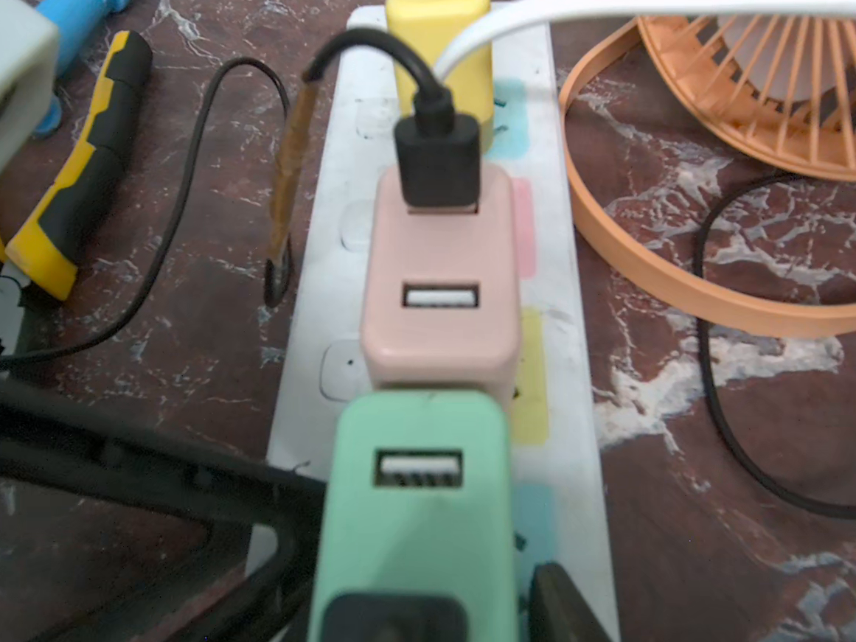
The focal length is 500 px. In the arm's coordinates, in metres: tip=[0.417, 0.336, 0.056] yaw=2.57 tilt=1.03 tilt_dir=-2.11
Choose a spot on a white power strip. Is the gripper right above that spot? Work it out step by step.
White power strip: pixel (567, 345)
Going straight down, the gripper lands at: (443, 589)
Offset right in the picture: about 0.031 m
Offset up in the picture: about 0.051 m
Picture right, in the arm's axes = (cos(yaw), sin(yaw)) = (cos(2.57), sin(2.57)) = (-0.841, 0.541)
Picture up, in the arm's axes = (-sin(yaw), cos(yaw)) = (-0.541, -0.841)
Move = offset right * picture right + offset up * picture up = 0.031 * (-0.841, 0.541) + 0.051 * (-0.541, -0.841) = (-0.054, -0.026) m
Goal = tip + move = (0.417, 0.336) + (-0.054, -0.026) = (0.363, 0.310) m
Distance to move = sqrt((-0.054)^2 + (-0.026)^2) = 0.060 m
Lined up (within 0.02 m)? 0.060 >= 0.02, so no
